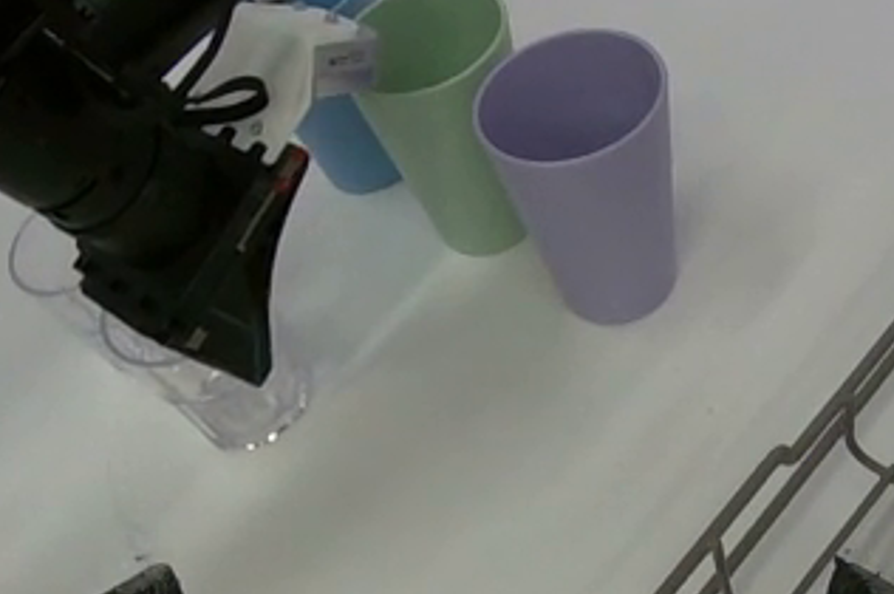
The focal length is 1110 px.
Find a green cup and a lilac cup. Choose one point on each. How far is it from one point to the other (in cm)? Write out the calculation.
Green cup: at (439, 100), depth ≈ 51.3 cm
Lilac cup: at (581, 171), depth ≈ 46.3 cm
Gap in the image plane ≈ 7.7 cm
Depth gap = 51.3 - 46.3 = 5.0 cm
Distance = √(gap in the image plane² + depth gap²) = √(7.7² + 5.0²) = 9.2 cm
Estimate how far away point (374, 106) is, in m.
0.522
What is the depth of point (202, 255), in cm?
43.8
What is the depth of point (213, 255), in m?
0.439
